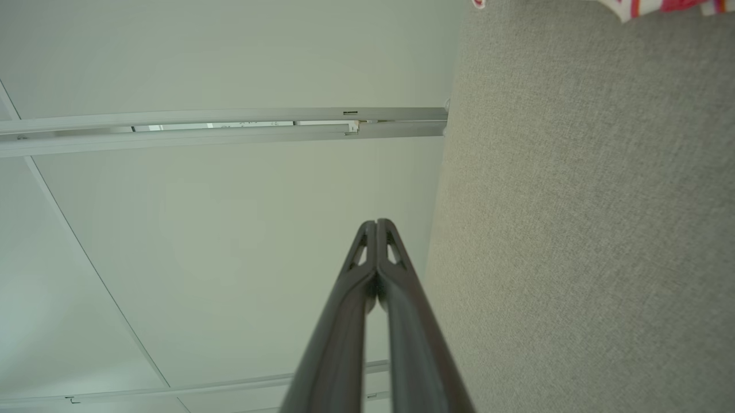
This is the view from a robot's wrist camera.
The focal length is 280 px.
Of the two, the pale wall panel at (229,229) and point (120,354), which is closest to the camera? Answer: The pale wall panel at (229,229)
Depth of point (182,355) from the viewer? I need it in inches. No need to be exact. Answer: Approx. 33 inches
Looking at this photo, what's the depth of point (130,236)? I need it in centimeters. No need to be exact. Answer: Approx. 65 centimeters
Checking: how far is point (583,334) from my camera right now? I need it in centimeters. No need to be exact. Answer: Approx. 19 centimeters
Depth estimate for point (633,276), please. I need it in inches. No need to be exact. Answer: Approx. 6 inches
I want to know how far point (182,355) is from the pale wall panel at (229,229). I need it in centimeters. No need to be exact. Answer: Approx. 49 centimeters
